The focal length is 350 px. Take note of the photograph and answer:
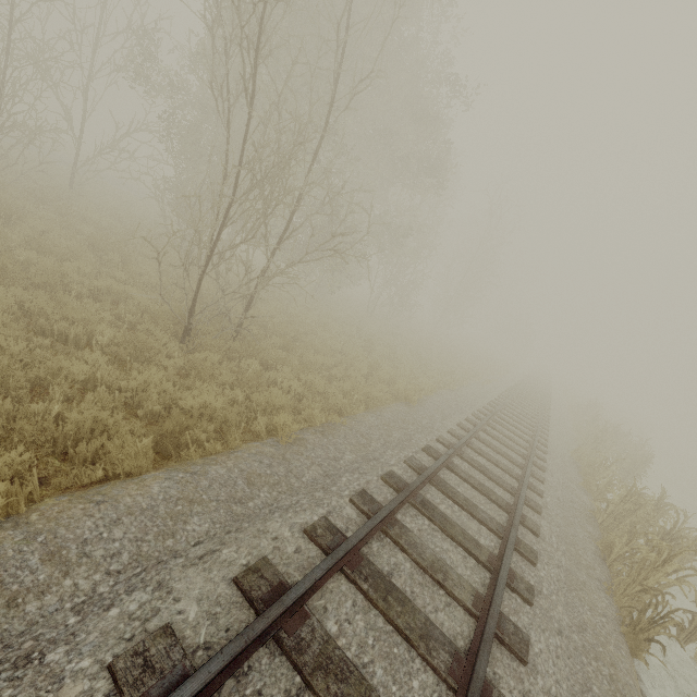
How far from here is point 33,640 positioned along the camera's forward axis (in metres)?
2.23

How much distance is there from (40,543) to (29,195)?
609 inches

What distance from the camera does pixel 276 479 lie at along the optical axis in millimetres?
4715

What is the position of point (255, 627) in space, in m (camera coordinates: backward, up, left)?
(-2.59, -2.07, 0.69)

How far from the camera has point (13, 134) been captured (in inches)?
1021

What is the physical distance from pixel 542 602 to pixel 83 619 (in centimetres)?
522

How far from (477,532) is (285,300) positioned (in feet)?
40.1

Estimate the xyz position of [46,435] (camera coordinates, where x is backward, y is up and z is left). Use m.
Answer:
(-4.06, -1.01, 3.52)

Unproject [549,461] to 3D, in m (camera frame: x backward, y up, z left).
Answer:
(-10.88, -3.52, -6.27)

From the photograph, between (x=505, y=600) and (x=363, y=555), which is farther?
(x=505, y=600)

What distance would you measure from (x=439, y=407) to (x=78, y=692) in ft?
33.5

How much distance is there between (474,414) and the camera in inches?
457

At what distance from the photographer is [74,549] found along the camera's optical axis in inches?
113

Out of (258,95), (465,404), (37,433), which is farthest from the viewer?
(258,95)

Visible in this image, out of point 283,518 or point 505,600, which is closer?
point 283,518

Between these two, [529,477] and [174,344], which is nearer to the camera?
[174,344]

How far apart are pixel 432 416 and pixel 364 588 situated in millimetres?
7004

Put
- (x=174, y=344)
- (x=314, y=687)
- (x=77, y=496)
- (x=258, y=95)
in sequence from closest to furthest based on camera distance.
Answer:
(x=314, y=687), (x=77, y=496), (x=174, y=344), (x=258, y=95)

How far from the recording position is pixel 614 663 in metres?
4.50

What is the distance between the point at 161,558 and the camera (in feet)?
10.2

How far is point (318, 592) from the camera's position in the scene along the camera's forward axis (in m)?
3.33

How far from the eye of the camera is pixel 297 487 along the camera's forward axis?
478cm
